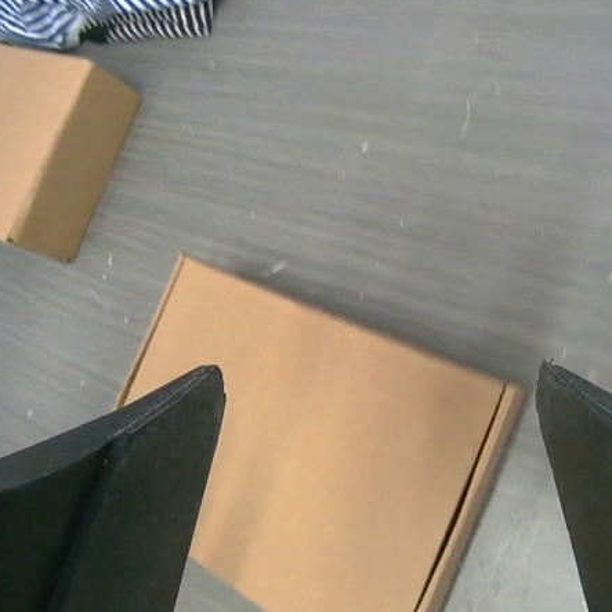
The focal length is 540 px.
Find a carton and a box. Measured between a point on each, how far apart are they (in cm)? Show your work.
Carton: at (31, 137), depth ~ 49.8 cm
Box: at (321, 455), depth ~ 33.3 cm
Difference in the image plane ~ 38.1 cm
Depth difference = 49.8 - 33.3 = 16.5 cm
Distance = sqrt(difference in the image plane**2 + depth difference**2) = sqrt(38.1**2 + 16.5**2) = 41.5 cm
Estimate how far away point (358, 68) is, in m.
0.458
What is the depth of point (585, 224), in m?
0.365
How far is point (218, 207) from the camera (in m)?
0.482
